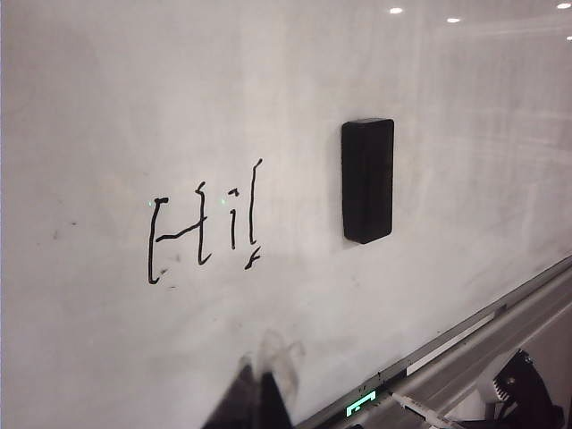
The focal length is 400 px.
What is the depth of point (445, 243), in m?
0.570
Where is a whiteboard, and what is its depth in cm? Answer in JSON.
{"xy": [108, 107], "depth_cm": 26.8}
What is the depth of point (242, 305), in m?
0.372
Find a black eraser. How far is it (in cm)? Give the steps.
Location: (366, 179)
Edges: (367, 119), (367, 243)
Apparent size = 243 - 119 = 124 px
True size ≈ 12.7 cm
Distance from the camera = focal length * true size / apparent size = 400 * 12.7 / 124 = 41.0 cm
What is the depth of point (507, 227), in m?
0.681
